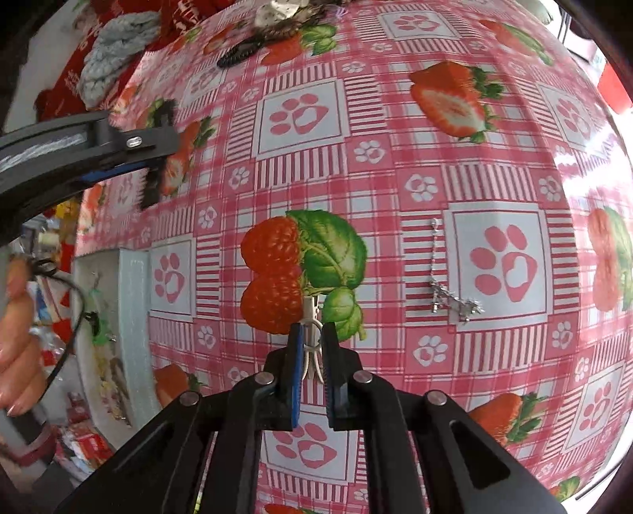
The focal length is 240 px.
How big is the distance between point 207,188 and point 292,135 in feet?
0.272

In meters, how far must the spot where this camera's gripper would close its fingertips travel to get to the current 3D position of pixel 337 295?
0.029

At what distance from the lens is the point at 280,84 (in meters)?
0.172

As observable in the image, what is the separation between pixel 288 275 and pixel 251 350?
5.9 centimetres

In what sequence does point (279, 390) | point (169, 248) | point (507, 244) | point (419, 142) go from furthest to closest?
point (169, 248), point (419, 142), point (507, 244), point (279, 390)

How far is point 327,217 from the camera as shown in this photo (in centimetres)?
14.7

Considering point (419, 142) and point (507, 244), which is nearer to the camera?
point (507, 244)

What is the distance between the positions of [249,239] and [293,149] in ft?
0.238

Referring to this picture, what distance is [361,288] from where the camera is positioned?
0.450 ft

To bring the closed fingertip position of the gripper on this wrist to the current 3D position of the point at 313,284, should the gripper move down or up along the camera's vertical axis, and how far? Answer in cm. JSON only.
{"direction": "up", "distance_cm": 2.8}

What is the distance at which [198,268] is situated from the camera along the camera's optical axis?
18.1 centimetres

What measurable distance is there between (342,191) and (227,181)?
0.310 ft

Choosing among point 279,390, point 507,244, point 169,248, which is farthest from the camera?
point 169,248

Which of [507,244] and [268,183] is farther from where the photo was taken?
[268,183]

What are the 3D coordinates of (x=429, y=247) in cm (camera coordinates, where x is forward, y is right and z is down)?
(12.5, 6.7, -1.3)

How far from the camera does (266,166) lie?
0.166 metres

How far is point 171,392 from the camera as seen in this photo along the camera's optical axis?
18.9cm

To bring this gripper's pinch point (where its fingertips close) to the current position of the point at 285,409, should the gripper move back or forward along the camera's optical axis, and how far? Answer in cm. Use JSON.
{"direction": "back", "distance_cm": 6.2}

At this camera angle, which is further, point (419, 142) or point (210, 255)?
point (210, 255)

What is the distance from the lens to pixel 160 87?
0.266 metres

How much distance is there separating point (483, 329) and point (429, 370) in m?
0.039

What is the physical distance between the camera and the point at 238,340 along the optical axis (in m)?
0.163

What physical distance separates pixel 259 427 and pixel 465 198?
0.492ft

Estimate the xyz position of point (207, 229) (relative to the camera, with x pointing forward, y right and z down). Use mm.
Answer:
(181, -82, -32)

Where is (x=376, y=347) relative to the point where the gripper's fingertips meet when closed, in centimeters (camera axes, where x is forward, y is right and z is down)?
(0.2, 3.7, 0.8)

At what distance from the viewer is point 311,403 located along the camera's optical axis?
0.464ft

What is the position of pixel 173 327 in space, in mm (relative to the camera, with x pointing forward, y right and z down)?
(188, -121, 51)
